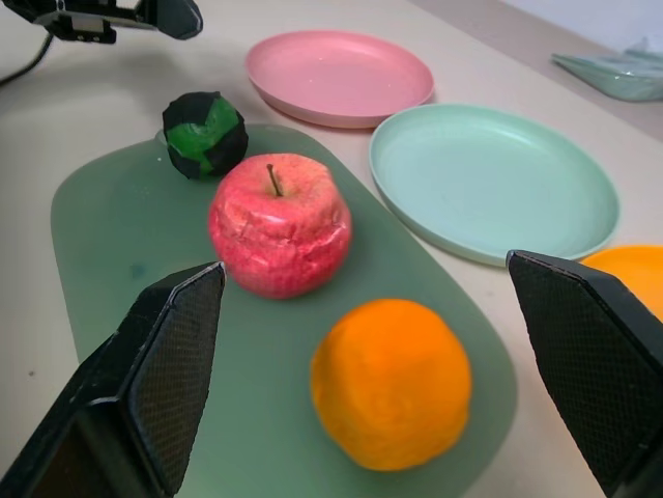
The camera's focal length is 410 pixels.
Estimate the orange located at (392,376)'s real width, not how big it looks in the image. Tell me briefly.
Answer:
Edge to edge, the orange located at (392,376) spans 6.6 centimetres.
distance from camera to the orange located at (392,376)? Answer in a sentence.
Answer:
The distance between the camera and the orange located at (392,376) comes out to 15.8 centimetres.
